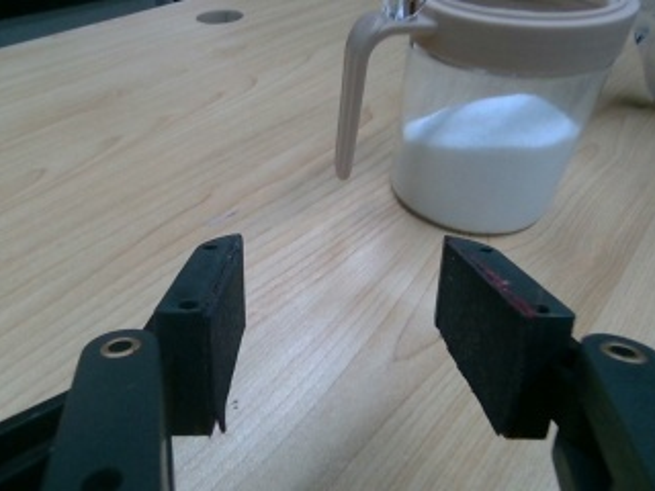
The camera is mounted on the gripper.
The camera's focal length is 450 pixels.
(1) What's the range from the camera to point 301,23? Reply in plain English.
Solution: Point 301,23 appears at a camera distance of 44.2cm.
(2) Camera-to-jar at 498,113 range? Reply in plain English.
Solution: Seen from the camera, the jar at 498,113 lies at a depth of 17.3cm.
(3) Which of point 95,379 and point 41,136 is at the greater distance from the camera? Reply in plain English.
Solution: Depth comparison of point 95,379 and point 41,136: the farther is point 41,136.
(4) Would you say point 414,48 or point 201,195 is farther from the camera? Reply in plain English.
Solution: Of point 414,48 and point 201,195, the more distant from the viewpoint is point 201,195.
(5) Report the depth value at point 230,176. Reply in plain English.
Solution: In camera coordinates, point 230,176 has a depth of 24.2cm.
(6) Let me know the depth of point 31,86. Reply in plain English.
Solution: The z-distance from the camera to point 31,86 is 32.8cm.
